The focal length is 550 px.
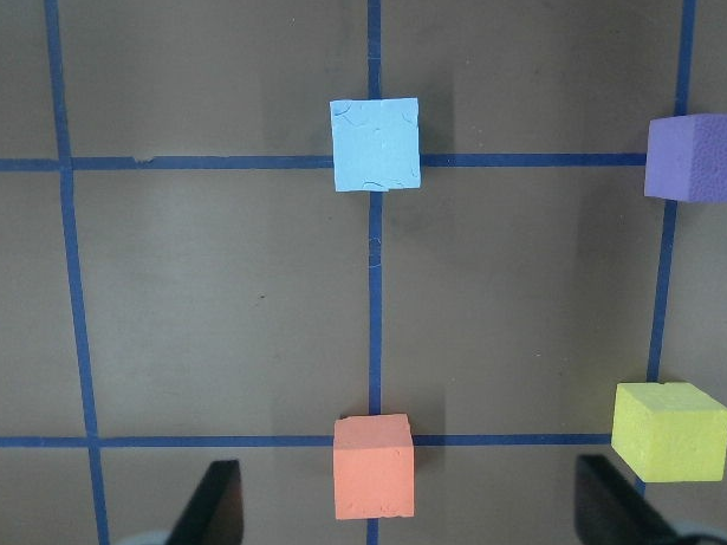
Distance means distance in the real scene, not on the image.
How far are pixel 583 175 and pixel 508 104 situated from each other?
0.272 feet

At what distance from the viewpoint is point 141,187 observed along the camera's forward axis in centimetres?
43.8

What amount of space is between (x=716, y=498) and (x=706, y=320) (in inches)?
6.73

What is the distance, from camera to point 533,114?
0.426m

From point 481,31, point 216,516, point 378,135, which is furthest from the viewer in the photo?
point 481,31

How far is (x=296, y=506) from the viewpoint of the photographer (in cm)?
49.4

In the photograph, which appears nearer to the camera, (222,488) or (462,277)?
(222,488)

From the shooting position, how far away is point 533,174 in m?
0.436

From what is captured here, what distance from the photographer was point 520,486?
1.607 ft

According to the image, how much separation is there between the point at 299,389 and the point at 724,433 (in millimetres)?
337

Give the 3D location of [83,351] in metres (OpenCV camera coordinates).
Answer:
(-0.238, 0.067, 0.466)

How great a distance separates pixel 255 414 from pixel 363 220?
193mm

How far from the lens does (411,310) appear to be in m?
0.458

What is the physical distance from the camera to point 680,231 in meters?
0.444

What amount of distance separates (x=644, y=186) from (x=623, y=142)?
4.0 centimetres

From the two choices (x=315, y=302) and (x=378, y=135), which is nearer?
(x=378, y=135)

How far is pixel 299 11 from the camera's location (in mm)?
412

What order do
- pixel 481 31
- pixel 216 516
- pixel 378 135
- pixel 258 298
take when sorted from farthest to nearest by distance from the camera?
1. pixel 258 298
2. pixel 481 31
3. pixel 378 135
4. pixel 216 516

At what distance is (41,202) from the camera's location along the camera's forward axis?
0.441 metres

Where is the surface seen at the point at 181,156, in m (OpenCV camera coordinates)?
(-0.144, -0.092, 0.433)

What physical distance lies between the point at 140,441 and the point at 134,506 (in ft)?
0.213

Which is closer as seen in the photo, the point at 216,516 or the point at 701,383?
the point at 216,516

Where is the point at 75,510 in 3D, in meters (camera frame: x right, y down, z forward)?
(-0.261, 0.215, 0.496)
